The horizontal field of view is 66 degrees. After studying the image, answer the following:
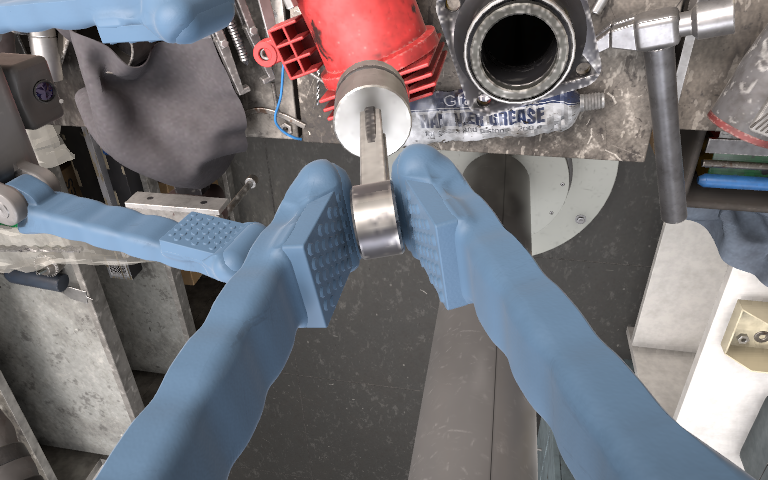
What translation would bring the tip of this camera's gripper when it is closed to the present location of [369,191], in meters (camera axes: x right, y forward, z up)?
(-0.002, -0.016, 0.002)

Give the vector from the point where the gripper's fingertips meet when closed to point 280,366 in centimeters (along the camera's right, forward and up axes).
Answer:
(-2.1, -4.3, -4.0)

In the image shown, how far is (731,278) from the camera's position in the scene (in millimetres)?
934

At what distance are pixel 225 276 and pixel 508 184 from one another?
38.68 inches

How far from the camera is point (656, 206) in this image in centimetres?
142.6

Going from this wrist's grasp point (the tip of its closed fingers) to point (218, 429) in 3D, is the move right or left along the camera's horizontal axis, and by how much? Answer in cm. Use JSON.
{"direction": "left", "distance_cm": 2.8}

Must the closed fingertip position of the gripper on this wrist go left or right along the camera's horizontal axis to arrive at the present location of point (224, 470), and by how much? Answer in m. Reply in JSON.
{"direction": "left", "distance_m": 0.027}

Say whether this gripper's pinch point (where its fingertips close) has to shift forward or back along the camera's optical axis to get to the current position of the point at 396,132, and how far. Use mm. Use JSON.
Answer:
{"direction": "forward", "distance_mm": 51}

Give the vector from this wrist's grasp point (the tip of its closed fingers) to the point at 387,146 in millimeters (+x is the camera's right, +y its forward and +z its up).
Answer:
(3, 54, 25)

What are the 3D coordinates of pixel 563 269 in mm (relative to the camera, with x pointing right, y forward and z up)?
(472, 1571, -78)

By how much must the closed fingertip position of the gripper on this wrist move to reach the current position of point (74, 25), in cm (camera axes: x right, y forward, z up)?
(-10.7, 3.4, 6.4)

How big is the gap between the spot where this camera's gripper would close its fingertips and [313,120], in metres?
0.433

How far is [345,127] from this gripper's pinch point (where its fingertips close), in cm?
6.0

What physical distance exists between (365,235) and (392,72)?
10.4cm

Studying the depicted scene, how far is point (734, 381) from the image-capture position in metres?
1.042

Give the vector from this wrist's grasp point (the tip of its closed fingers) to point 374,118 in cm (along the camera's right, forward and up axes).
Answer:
(-0.1, 3.6, 3.2)

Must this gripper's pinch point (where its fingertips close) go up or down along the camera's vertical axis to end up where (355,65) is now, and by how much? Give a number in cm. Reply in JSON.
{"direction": "up", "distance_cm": 5.9}

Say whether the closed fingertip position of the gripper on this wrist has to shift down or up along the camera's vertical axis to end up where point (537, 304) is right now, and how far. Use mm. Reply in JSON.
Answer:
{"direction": "down", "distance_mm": 23}

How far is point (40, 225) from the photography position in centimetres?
27.6
